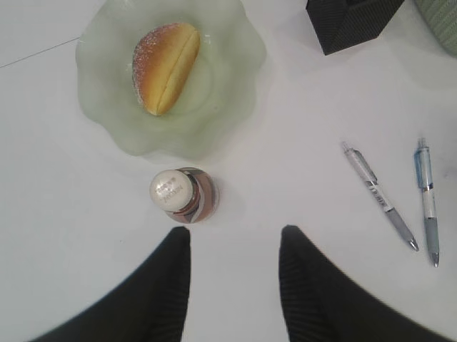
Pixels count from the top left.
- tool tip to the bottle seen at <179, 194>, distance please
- roughly 153 mm
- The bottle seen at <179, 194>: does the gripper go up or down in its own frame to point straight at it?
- down
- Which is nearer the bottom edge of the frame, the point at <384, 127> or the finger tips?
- the finger tips
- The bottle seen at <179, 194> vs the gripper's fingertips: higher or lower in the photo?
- higher
